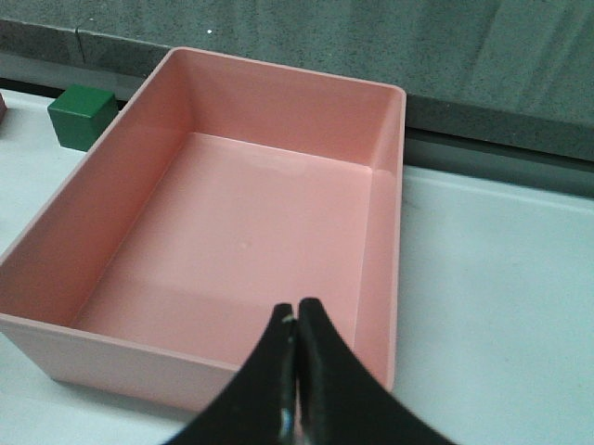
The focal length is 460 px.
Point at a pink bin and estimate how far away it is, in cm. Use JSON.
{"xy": [186, 362], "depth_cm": 24.9}
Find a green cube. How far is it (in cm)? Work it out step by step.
Position in the image: (82, 115)
Endpoints: (57, 140), (102, 90)
Span in pixels = √((102 − 57)² + (140 − 90)²) = 67 px
Actual span ≈ 7.1 cm
Distance = focal length × actual span / span in pixels = 460 × 7.1 / 67 = 48.7 cm
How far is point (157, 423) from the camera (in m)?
0.315
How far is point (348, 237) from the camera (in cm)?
44.9
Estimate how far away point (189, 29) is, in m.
0.510
